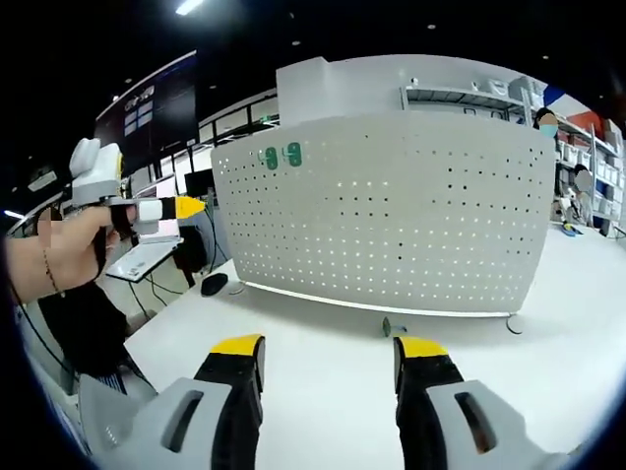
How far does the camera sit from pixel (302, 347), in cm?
Around 33.5 cm.

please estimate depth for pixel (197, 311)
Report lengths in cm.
It's roughly 45.2 cm from the lens.

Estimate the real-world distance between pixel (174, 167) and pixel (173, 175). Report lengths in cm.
Just about 479.7 cm.

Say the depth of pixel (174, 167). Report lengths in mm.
4112 mm from the camera.

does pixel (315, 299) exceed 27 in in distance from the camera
No

